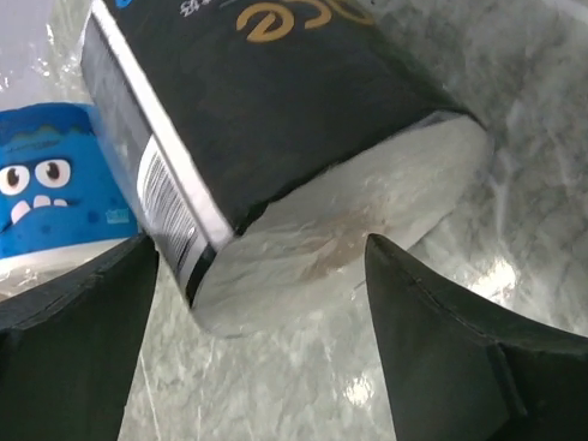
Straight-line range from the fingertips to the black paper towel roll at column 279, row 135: 5.5 centimetres.
